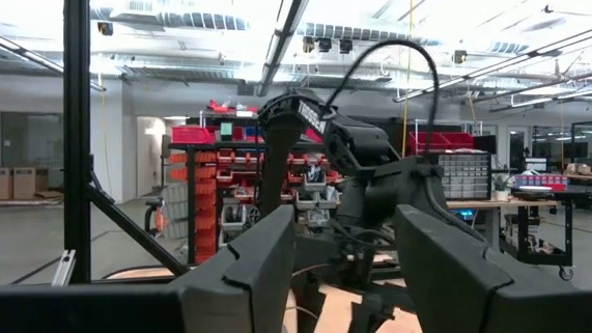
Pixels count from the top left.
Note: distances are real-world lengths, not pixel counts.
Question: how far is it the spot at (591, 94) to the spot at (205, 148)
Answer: 610.4 cm

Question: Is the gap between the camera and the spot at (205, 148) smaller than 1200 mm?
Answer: No

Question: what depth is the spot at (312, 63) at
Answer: 486.9 cm

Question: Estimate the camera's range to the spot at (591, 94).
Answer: 518.1 cm

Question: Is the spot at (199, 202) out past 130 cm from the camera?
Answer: Yes

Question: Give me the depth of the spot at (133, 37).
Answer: 441.6 cm

